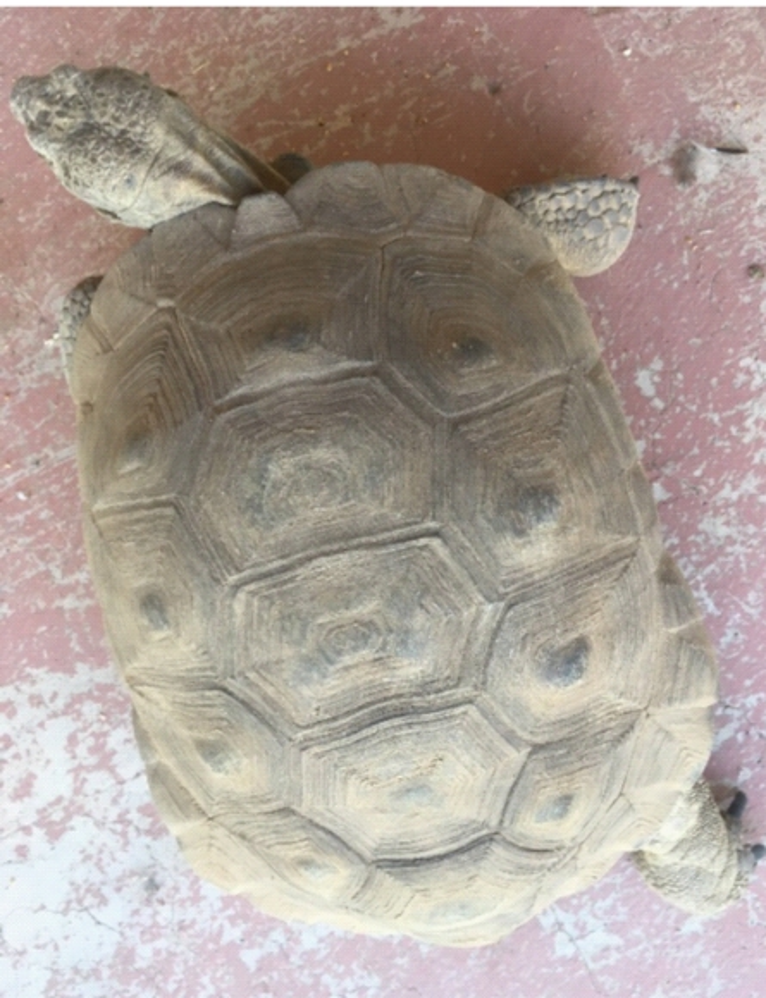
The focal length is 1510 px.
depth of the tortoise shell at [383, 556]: 466 millimeters
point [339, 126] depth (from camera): 613 millimeters
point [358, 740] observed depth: 478 millimeters
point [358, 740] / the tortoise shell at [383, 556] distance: 60 millimeters
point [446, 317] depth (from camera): 490 millimeters
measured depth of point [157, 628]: 490 millimeters
